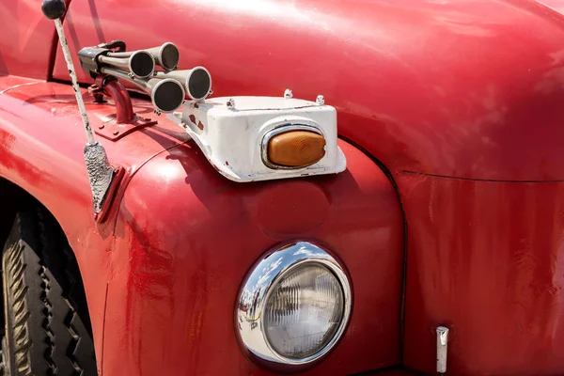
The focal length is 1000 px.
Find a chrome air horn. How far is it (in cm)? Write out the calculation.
Pixel: (147, 74)
Endpoints: (79, 51), (211, 91)
Size in the image = √((211 - 79)² + (91 - 51)²) = 138 px
Physical size ≈ 25.5 cm
Distance from the camera = focal length × physical size / size in the image = 1000 × 25.5 / 138 = 184.8 cm
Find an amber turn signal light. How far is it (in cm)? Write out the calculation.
Pixel: (295, 148)
Endpoints: (267, 151), (324, 146)
Size in the image = √((324 - 267)² + (151 - 146)²) = 57 px
Physical size ≈ 10.1 cm
Distance from the camera = focal length × physical size / size in the image = 1000 × 10.1 / 57 = 177.2 cm
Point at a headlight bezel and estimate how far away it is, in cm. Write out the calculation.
Pixel: (268, 285)
Endpoints: (251, 356), (317, 244)
Size in the image = √((317 - 251)² + (356 - 244)²) = 130 px
Physical size ≈ 22.6 cm
Distance from the camera = focal length × physical size / size in the image = 1000 × 22.6 / 130 = 173.8 cm
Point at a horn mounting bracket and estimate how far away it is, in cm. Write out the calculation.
Pixel: (121, 110)
Endpoints: (100, 76), (128, 133)
Size in the image = √((128 - 100)² + (133 - 76)²) = 64 px
Physical size ≈ 12.8 cm
Distance from the camera = focal length × physical size / size in the image = 1000 × 12.8 / 64 = 200.0 cm
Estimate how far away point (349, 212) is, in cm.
185.9
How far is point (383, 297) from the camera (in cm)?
192.7
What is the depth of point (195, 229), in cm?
172.0
